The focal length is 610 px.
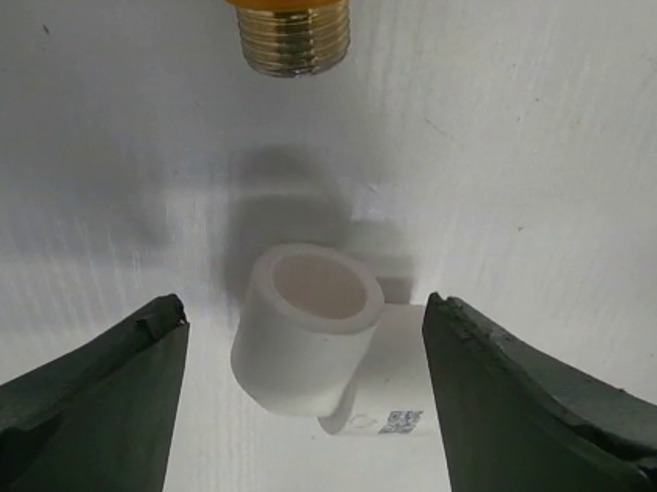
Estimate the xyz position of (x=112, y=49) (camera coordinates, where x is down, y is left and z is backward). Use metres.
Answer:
(-0.039, 0.042, -0.118)

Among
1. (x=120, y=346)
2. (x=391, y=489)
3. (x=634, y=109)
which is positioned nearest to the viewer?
(x=120, y=346)

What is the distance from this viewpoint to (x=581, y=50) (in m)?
0.142

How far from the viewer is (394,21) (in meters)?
0.127

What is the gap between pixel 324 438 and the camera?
229mm

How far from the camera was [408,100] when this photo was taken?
0.462 feet

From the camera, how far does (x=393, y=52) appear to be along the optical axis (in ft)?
0.433

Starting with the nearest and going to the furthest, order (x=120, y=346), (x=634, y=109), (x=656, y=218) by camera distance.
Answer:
(x=120, y=346) < (x=634, y=109) < (x=656, y=218)

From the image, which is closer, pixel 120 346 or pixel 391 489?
pixel 120 346

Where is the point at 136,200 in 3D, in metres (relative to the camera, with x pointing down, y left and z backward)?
(-0.011, 0.045, -0.142)

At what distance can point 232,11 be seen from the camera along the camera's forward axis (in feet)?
0.388

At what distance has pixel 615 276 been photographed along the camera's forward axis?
0.663ft

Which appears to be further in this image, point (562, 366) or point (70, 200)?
point (70, 200)

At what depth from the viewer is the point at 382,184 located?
15.6cm

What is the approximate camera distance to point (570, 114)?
15.4 centimetres

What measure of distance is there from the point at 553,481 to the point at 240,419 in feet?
0.492

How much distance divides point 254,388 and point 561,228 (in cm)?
10.1

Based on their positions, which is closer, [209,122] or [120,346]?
[120,346]

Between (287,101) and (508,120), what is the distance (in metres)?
0.056

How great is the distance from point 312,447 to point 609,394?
0.160m

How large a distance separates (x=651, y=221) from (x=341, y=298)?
0.107 m

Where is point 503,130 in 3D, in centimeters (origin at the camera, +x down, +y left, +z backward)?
(-2.9, -4.3, -15.2)

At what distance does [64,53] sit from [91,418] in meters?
0.072
